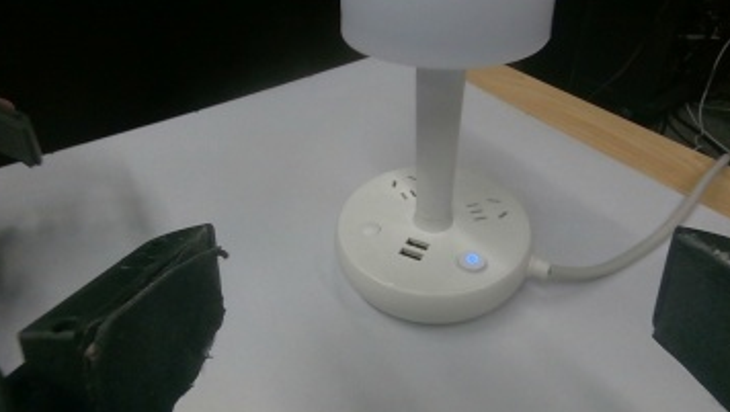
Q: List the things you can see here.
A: A white lamp with outlets and USB ports in its base, a pale cable, a white surface, a wooden strip, some wires in the background and dark gripper jaws.
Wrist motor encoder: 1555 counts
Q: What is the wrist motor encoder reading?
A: The wrist motor encoder reads 1555 counts.
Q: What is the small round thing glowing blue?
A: It is a lit button.
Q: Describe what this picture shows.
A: A white lamp with power outlets and USB ports in its round base stands on a white surface, with dark gripper jaws at the edges of the view.
Q: Checking: how far is the button located at 472,261 from my camera right now?
A: 0.237 m
